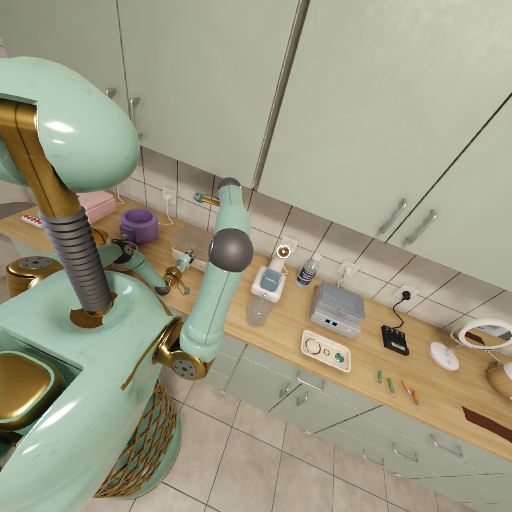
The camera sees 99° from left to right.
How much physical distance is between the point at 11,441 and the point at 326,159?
0.976 metres

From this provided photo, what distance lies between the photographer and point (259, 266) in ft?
3.789

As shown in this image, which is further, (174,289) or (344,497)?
(344,497)

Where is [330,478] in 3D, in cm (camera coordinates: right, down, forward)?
(43.7, 130.4, 126.8)

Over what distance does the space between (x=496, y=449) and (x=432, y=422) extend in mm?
238

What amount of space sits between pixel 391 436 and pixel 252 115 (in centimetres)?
147.2

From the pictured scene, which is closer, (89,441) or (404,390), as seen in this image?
(89,441)

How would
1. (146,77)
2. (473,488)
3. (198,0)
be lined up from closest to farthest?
(198,0) < (146,77) < (473,488)

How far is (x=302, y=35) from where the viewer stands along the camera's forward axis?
1.695 feet

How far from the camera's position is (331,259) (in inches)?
44.20

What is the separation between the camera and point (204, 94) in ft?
2.143

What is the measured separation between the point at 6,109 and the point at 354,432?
1.570 m

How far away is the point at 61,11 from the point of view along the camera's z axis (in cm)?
63.8

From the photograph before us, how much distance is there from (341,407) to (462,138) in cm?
109.9

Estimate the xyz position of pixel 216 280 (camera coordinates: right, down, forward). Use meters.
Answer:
(-0.061, 0.038, 0.335)

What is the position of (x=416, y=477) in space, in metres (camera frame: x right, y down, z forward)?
(0.908, 1.253, 1.224)

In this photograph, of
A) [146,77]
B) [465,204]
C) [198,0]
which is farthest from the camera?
[146,77]

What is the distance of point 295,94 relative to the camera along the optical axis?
58.7cm

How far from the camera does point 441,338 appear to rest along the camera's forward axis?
1.111 metres

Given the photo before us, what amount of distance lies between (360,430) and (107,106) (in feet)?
4.918

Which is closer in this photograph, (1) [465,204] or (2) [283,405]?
(1) [465,204]

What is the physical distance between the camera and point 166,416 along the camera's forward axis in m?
0.800

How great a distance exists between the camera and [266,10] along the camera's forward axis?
1.674ft
